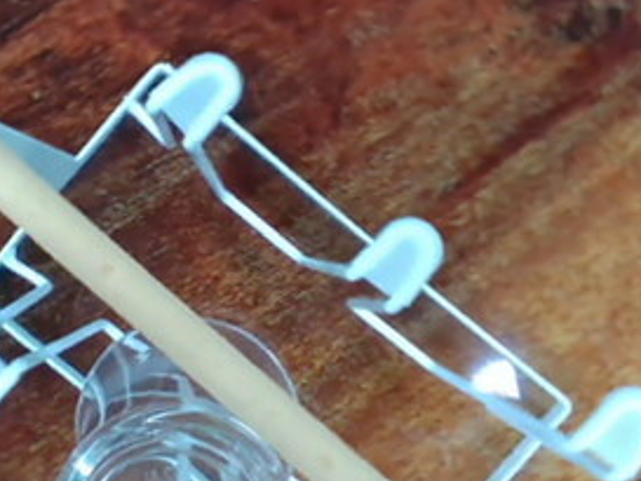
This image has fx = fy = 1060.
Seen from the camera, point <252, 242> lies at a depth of 475 mm.
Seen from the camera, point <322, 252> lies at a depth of 477 mm.
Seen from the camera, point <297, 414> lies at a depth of 289 mm.
